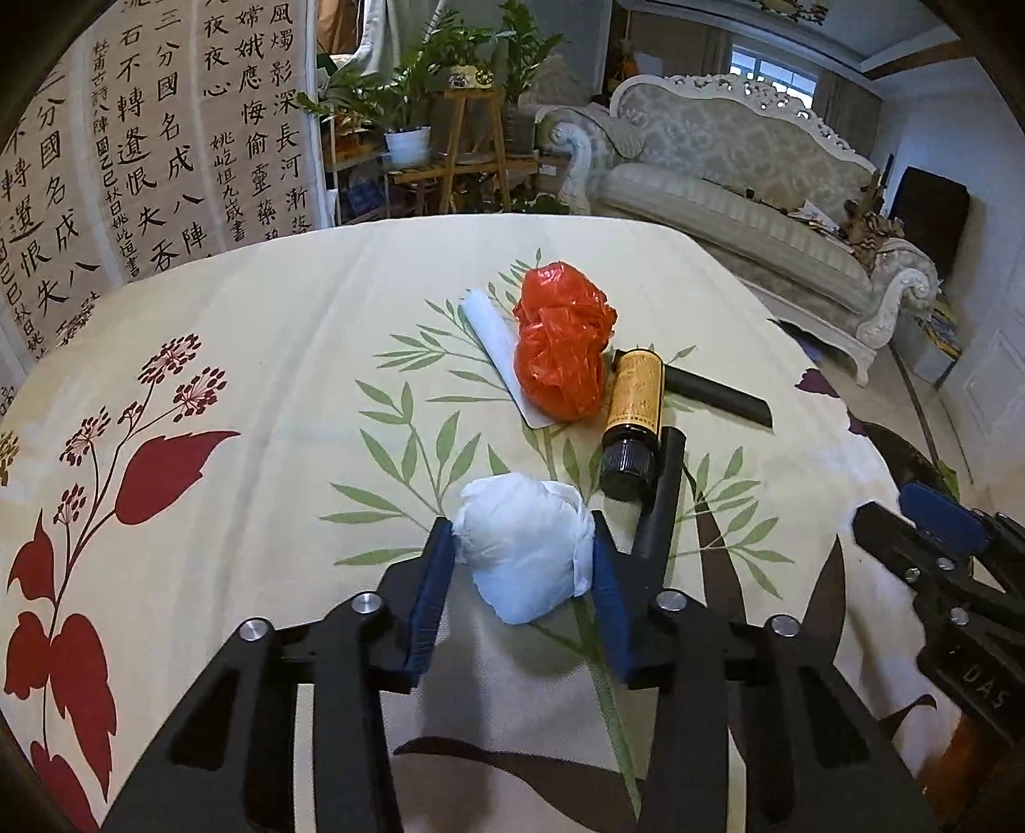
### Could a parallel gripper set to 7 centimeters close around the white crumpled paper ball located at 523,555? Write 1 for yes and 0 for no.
1

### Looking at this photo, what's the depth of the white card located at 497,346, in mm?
187 millimeters

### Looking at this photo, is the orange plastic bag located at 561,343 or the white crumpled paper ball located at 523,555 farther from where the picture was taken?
The orange plastic bag

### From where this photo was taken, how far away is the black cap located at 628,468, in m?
0.135 meters

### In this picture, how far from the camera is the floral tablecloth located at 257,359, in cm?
18.8 centimeters

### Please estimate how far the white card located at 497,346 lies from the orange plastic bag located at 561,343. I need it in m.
0.049 meters

